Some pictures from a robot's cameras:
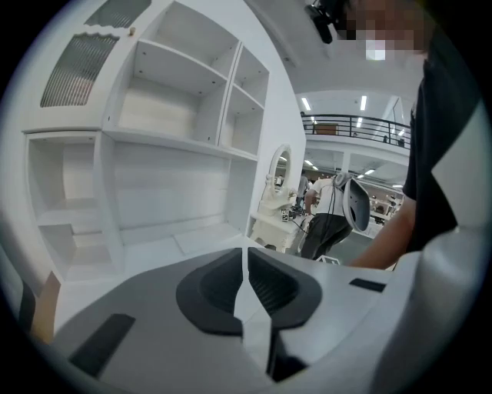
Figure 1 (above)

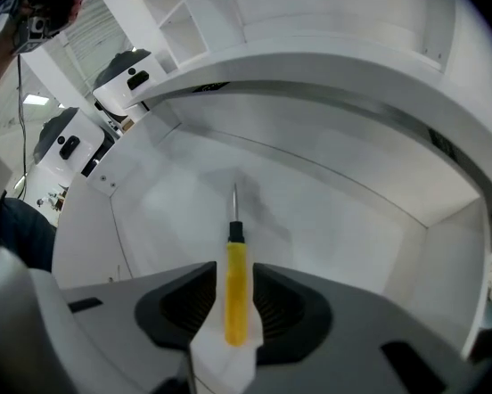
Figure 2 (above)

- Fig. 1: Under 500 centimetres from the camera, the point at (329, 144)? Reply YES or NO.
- YES
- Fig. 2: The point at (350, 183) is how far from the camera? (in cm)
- Estimated at 13.9 centimetres.
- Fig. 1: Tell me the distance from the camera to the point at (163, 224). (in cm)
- Estimated at 57.6 centimetres.
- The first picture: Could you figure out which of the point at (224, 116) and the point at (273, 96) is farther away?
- The point at (273, 96), by depth.
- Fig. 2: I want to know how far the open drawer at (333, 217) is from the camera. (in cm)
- About 12.9 centimetres from the camera.
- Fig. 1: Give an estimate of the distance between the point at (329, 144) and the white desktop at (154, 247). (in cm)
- 496.7 centimetres or so.
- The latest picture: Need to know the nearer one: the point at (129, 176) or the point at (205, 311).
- The point at (205, 311) is nearer.
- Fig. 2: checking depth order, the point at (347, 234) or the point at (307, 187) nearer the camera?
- Going with the point at (347, 234).
